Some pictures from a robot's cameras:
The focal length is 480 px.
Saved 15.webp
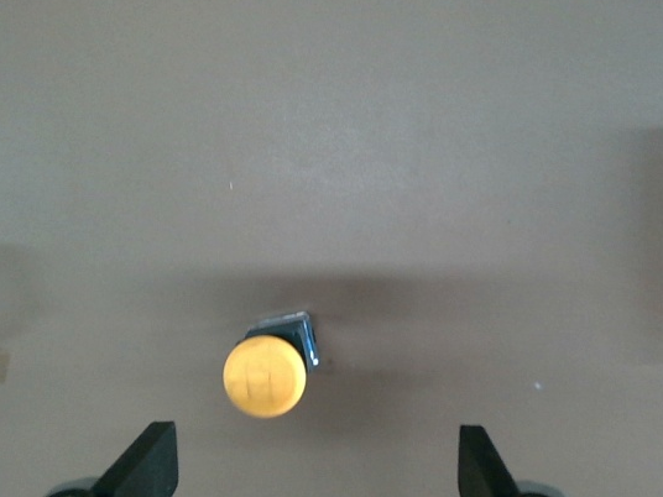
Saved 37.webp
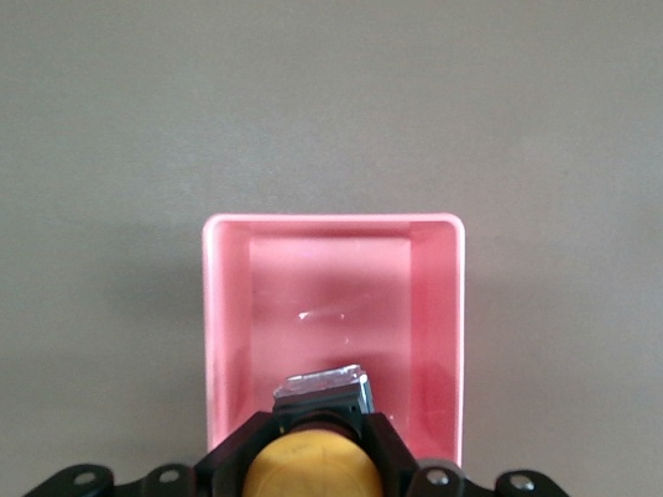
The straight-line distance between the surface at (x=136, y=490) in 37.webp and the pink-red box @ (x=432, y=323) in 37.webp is 16.0 centimeters.
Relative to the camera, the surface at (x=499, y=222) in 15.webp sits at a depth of 28.9 centimeters.
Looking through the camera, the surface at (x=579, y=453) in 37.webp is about 27.8 centimeters away.
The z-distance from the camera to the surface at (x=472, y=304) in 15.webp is 29.2 centimeters.
